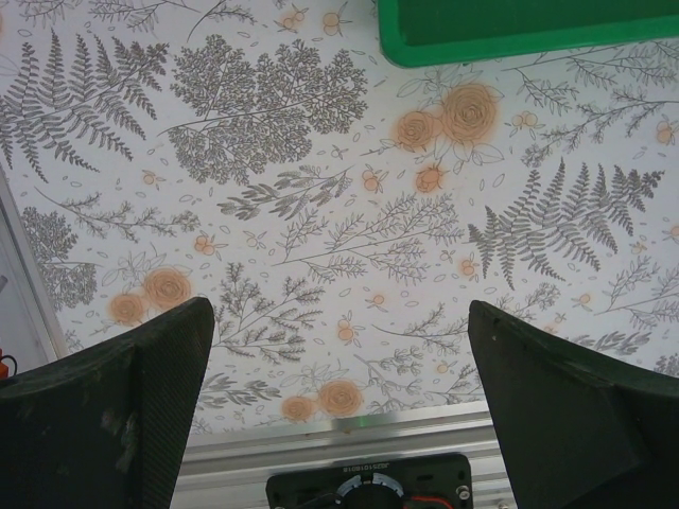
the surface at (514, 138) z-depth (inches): 13
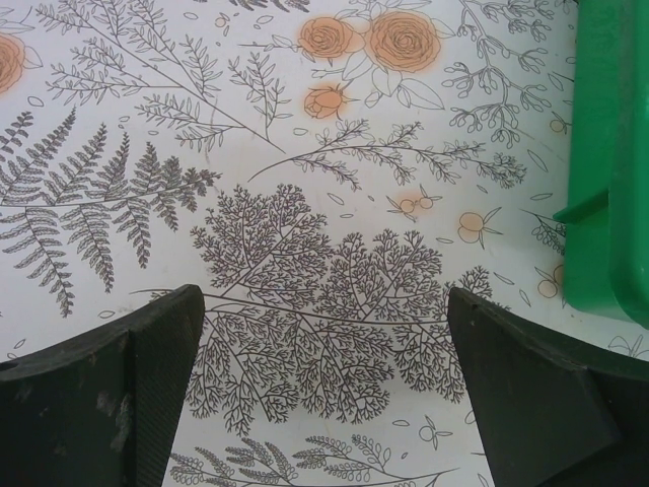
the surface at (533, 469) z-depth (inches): 4
